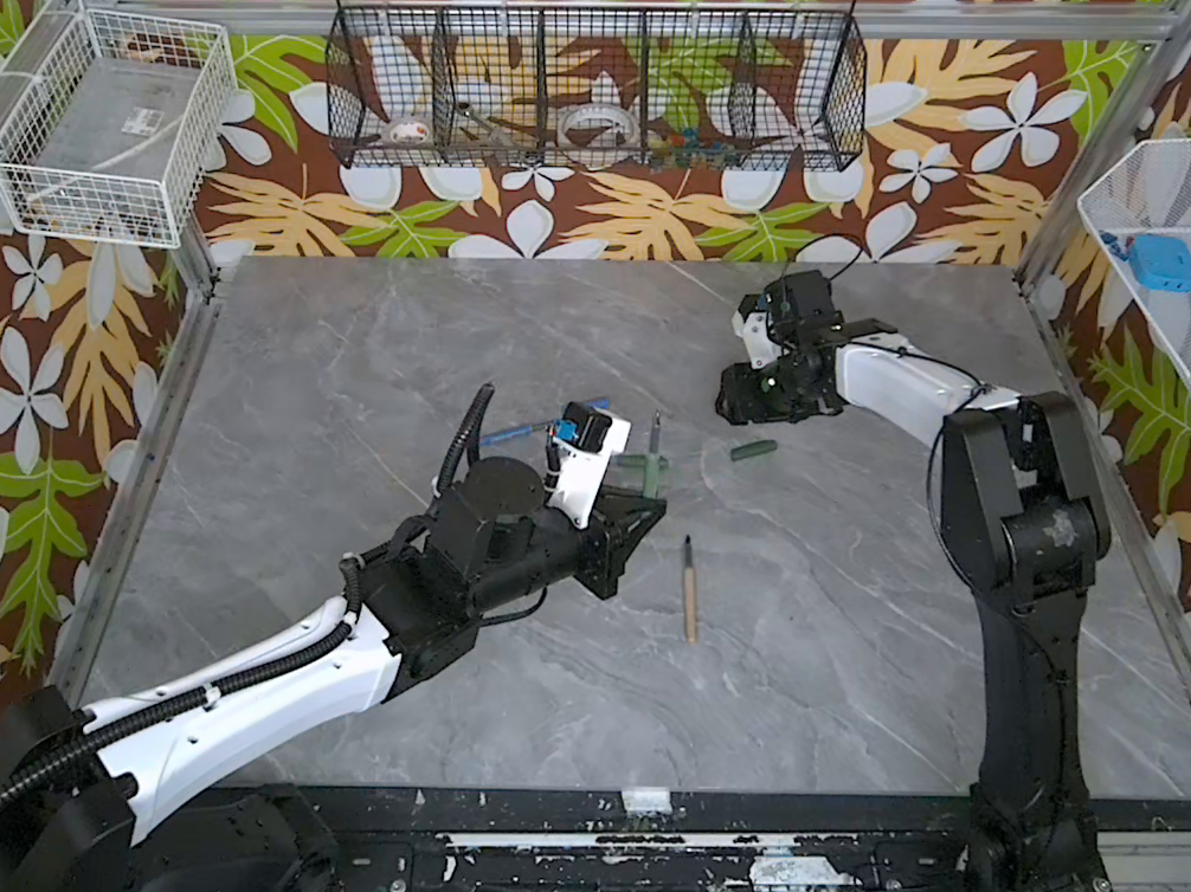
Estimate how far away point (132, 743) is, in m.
0.44
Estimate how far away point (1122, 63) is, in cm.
101.1
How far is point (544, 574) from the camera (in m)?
0.66
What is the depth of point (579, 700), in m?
0.86
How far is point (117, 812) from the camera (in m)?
0.41
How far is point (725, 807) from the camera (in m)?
0.82
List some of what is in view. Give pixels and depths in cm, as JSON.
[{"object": "white wire basket", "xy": [105, 125], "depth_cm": 87.4}, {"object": "black wire basket", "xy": [445, 70], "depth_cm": 98.6}, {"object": "blue object in basket", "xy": [1165, 263], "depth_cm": 87.2}, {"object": "black base rail", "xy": [423, 863], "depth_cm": 77.2}]
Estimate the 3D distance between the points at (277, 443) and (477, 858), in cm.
52.3
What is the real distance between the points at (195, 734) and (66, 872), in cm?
7.9
